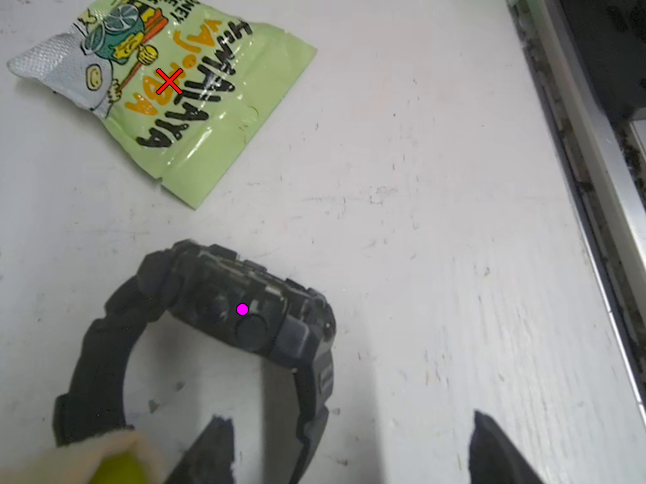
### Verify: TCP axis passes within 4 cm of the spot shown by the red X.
no

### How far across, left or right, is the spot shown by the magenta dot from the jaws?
2.7 cm to the left

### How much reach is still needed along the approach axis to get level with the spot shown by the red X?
roughly 12.7 cm

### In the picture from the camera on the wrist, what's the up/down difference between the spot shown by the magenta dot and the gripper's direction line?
1.3 cm up

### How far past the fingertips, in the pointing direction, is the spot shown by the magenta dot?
roughly 2.3 cm

